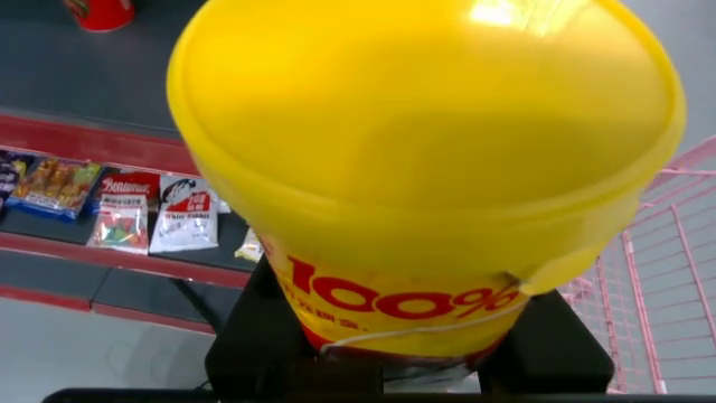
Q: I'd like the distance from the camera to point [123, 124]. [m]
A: Approximately 0.377m.
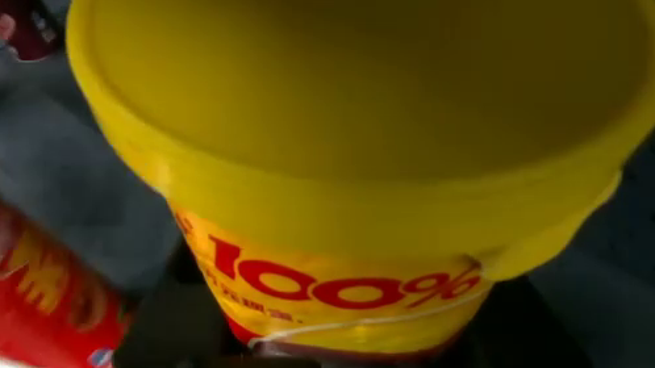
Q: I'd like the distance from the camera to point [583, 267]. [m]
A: Approximately 0.331m.
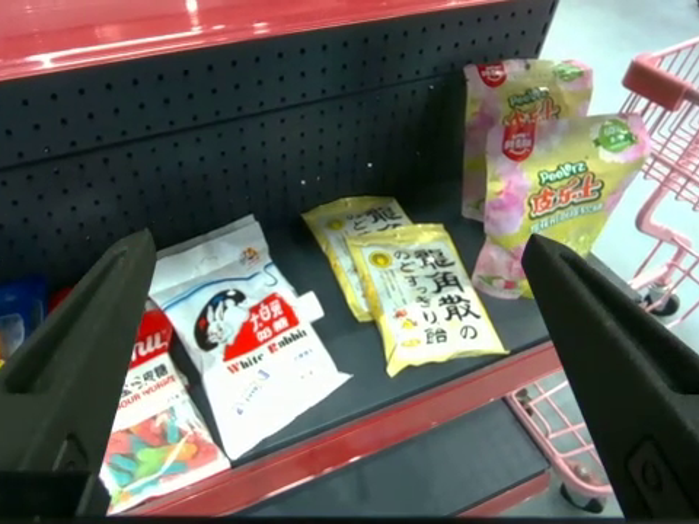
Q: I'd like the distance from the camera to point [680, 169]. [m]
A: Approximately 0.553m.
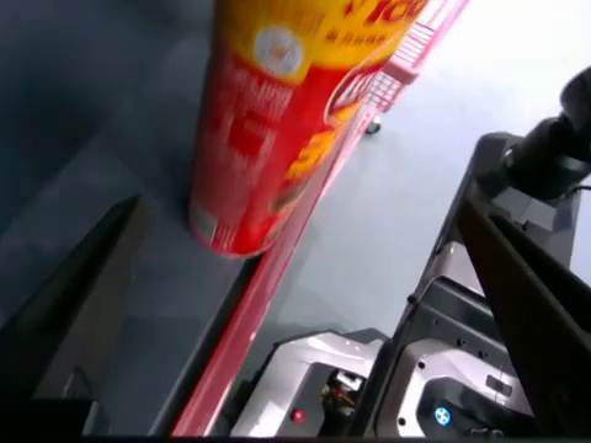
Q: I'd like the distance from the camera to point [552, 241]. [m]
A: Approximately 0.498m.
